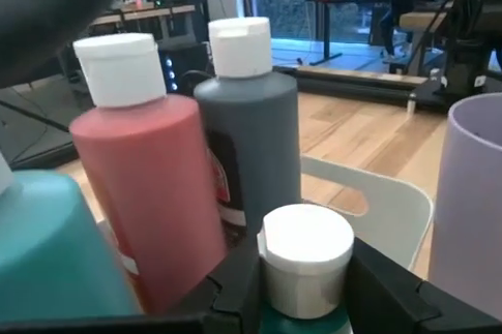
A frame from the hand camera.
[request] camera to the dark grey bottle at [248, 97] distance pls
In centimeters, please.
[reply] 16.0cm
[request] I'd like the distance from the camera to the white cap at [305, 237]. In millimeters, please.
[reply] 93mm
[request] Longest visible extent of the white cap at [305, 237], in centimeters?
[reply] 3.3cm
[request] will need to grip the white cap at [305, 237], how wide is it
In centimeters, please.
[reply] 2.3cm
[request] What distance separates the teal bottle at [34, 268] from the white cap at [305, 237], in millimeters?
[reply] 66mm
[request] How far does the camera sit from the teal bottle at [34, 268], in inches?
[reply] 3.0in
